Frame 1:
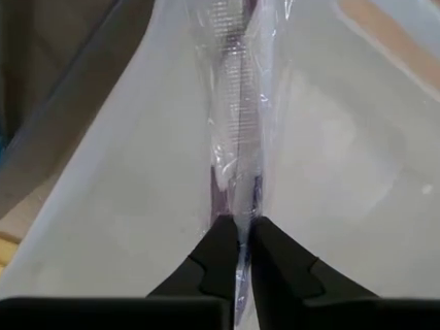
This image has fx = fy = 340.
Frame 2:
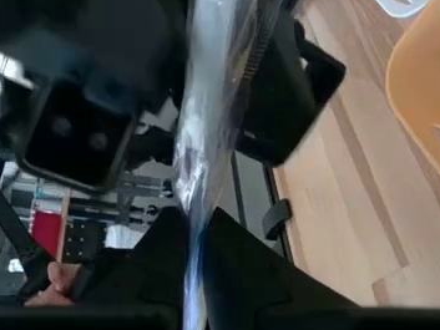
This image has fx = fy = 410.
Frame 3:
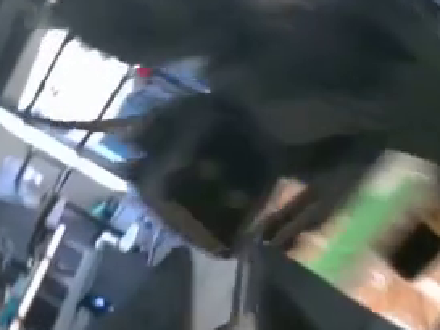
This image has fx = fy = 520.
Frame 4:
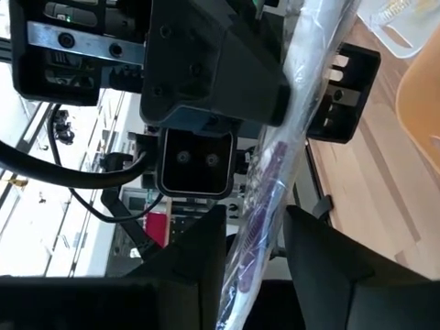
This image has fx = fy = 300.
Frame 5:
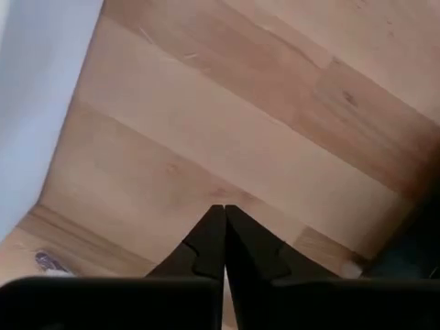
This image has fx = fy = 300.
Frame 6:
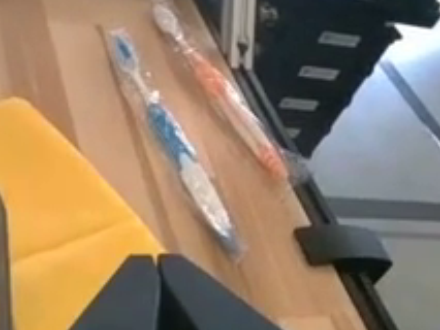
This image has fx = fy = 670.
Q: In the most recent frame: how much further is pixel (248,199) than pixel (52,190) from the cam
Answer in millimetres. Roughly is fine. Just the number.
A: 70
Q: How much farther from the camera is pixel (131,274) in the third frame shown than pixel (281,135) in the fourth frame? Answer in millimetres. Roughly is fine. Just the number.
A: 3750
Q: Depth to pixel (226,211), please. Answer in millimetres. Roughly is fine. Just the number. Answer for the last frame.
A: 409
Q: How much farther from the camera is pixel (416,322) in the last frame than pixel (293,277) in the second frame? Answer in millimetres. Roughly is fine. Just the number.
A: 1607
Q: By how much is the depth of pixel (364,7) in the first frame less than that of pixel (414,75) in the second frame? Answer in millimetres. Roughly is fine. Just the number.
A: 125
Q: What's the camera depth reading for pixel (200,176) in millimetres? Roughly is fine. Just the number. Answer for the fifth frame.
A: 169
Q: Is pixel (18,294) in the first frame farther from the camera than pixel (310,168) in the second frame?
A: Nope.
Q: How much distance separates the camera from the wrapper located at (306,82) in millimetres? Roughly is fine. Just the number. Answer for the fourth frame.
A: 86
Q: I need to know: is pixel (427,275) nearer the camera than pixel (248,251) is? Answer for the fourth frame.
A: Nope.
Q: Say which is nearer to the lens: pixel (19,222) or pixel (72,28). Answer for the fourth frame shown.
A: pixel (72,28)
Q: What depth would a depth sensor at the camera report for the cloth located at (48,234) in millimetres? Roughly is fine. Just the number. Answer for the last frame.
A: 334
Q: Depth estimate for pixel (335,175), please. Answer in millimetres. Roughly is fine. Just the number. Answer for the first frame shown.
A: 167
